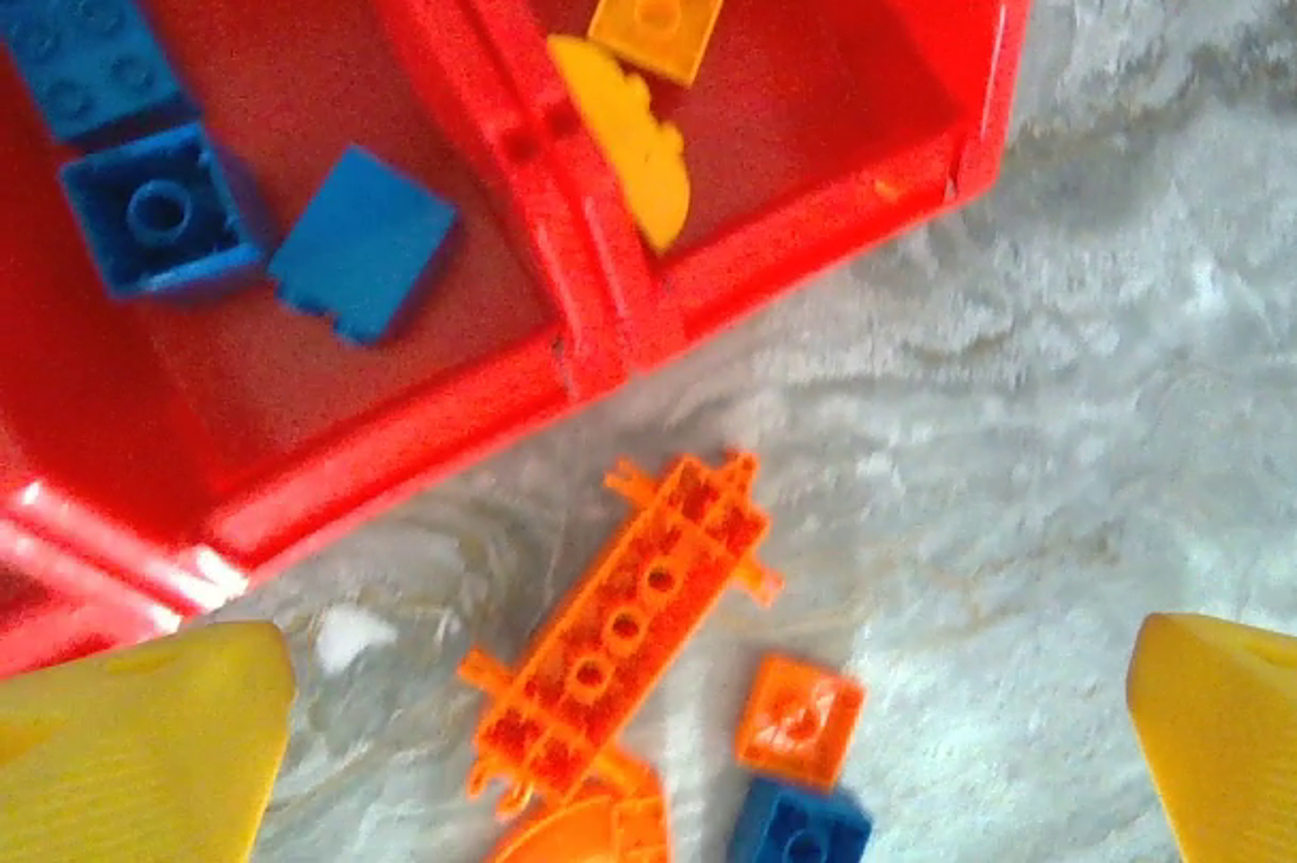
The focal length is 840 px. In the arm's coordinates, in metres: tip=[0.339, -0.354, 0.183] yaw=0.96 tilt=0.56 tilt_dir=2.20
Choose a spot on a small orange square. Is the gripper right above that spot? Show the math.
Small orange square: pixel (800, 718)
Spot straight below the gripper: (599, 510)
Gap right in the image ≈ 0.060 m
Gap up in the image ≈ -0.063 m
Image right, in the arm's axes = (cos(yaw), sin(yaw)) = (cos(0.96), sin(0.96)) = (0.574, 0.819)
Image up, in the arm's axes = (-sin(yaw), cos(yaw)) = (-0.819, 0.574)
Move = gap right × image right + gap up × image up = 0.060 × (0.574, 0.819) + (-0.063) × (-0.819, 0.574) = (0.086, 0.013) m
Goal = tip + move = (0.339, -0.354) + (0.086, 0.013) = (0.425, -0.341) m
Distance to move = √(0.086² + 0.013²) = 0.087 m
Lined up (within 0.02 m)? 0.087 ≥ 0.02, so no
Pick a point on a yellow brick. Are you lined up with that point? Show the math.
Yellow brick: pixel (657, 13)
Spot straight below the gripper: (599, 510)
Gap right in the image ≈ 0.013 m
Gap up in the image ≈ 0.141 m
Image right, in the arm's axes = (cos(yaw), sin(yaw)) = (cos(0.96), sin(0.96)) = (0.574, 0.819)
Image up, in the arm's axes = (-sin(yaw), cos(yaw)) = (-0.819, 0.574)
Move = gap right × image right + gap up × image up = 0.013 × (0.574, 0.819) + 0.141 × (-0.819, 0.574) = (-0.108, 0.092) m
Goal = tip + move = (0.339, -0.354) + (-0.108, 0.092) = (0.231, -0.262) m
Distance to move = √((-0.108)² + 0.092²) = 0.142 m
Lined up (within 0.02 m)? 0.142 ≥ 0.02, so no
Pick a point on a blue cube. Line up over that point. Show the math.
Blue cube: pixel (791, 825)
Spot straight below the gripper: (599, 510)
Gap right in the image ≈ 0.053 m
Gap up in the image ≈ -0.088 m
Image right, in the arm's axes = (cos(yaw), sin(yaw)) = (cos(0.96), sin(0.96)) = (0.574, 0.819)
Image up, in the arm's axes = (-sin(yaw), cos(yaw)) = (-0.819, 0.574)
Move = gap right × image right + gap up × image up = 0.053 × (0.574, 0.819) + (-0.088) × (-0.819, 0.574) = (0.102, -0.007) m
Goal = tip + move = (0.339, -0.354) + (0.102, -0.007) = (0.441, -0.361) m
Distance to move = √(0.102² + (-0.007)²) = 0.102 m
Lined up before moving (within 0.02 m)? 0.102 ≥ 0.02, so no
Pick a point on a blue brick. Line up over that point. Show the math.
Blue brick: pixel (101, 82)
Spot straight below the gripper: (599, 510)
Gap right in the image ≈ -0.128 m
Gap up in the image ≈ 0.113 m
Image right, in the arm's axes = (cos(yaw), sin(yaw)) = (cos(0.96), sin(0.96)) = (0.574, 0.819)
Image up, in the arm's axes = (-sin(yaw), cos(yaw)) = (-0.819, 0.574)
Move = gap right × image right + gap up × image up = -0.128 × (0.574, 0.819) + 0.113 × (-0.819, 0.574) = (-0.166, -0.040) m
Goal = tip + move = (0.339, -0.354) + (-0.166, -0.040) = (0.173, -0.394) m
Distance to move = √((-0.166)² + (-0.040)²) = 0.171 m
Lined up before moving (within 0.02 m)? 0.171 ≥ 0.02, so no
